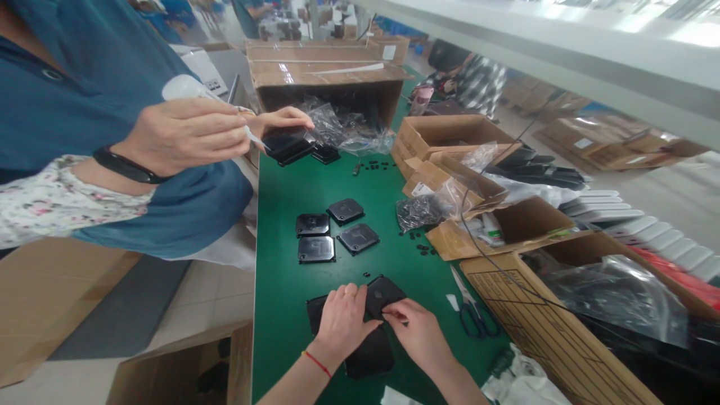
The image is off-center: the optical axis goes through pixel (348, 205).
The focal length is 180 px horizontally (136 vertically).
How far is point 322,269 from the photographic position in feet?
1.473

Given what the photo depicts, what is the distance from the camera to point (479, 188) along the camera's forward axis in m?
0.478

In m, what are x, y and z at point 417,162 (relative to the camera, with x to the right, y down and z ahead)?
(0.197, -0.164, 0.512)

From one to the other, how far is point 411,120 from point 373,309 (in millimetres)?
750

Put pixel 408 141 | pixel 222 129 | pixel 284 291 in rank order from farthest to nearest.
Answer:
1. pixel 408 141
2. pixel 284 291
3. pixel 222 129

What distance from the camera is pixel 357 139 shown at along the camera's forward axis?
0.695 m

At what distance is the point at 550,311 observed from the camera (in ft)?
0.936

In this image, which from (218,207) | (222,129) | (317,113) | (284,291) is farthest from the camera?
(317,113)

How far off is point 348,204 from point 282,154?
276mm

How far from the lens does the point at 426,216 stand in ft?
1.565

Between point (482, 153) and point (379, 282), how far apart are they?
0.548 m

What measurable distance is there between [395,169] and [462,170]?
258 millimetres

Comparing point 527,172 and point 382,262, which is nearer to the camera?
point 382,262

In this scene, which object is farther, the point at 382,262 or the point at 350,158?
the point at 350,158

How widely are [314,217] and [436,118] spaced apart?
63.8 centimetres

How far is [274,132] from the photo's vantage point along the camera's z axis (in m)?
0.319

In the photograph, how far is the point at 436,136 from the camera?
2.314ft

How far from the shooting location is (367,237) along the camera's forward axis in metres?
0.474

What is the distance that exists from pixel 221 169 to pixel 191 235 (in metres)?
0.233

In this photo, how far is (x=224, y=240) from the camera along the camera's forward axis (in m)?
0.556

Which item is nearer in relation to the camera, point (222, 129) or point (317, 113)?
point (222, 129)

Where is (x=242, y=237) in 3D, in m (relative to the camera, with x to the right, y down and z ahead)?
(-0.386, 0.157, 0.652)

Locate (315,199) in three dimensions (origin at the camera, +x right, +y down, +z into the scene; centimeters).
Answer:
(-10.9, -2.8, 59.4)
